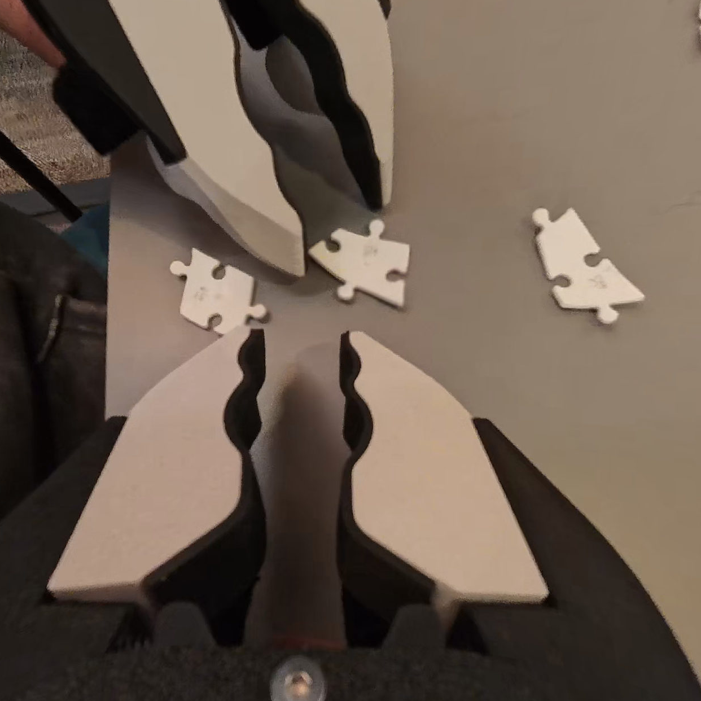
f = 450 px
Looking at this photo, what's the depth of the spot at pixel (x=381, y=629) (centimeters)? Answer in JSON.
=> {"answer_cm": 13.6}
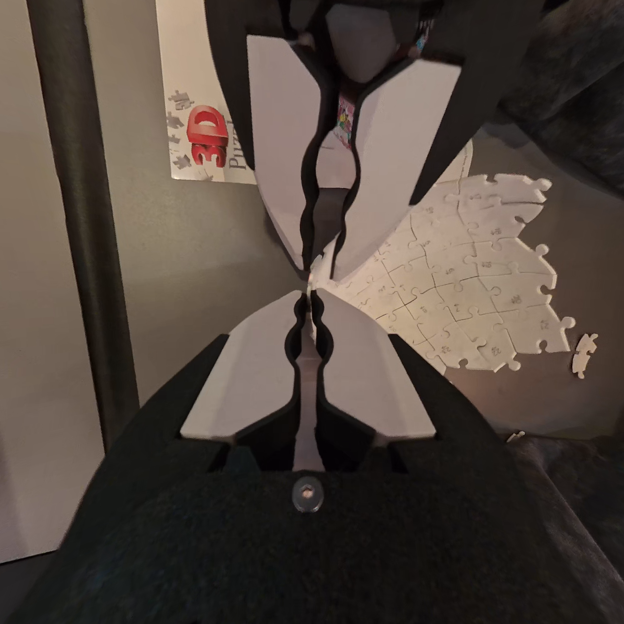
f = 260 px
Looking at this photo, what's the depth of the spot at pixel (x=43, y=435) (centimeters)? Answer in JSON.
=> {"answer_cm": 16.0}
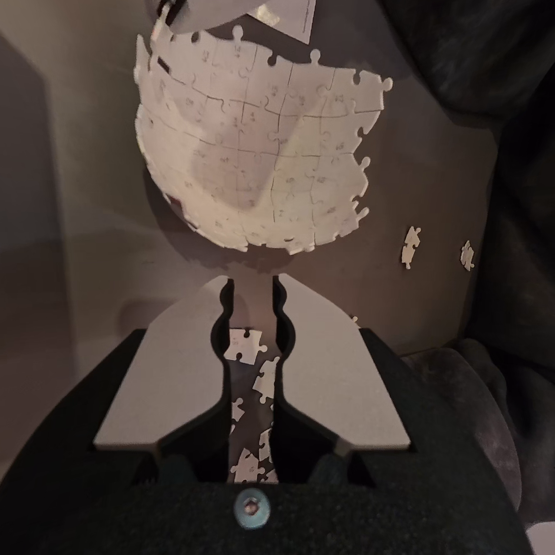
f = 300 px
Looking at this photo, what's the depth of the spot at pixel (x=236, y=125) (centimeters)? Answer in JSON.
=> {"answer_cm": 20.2}
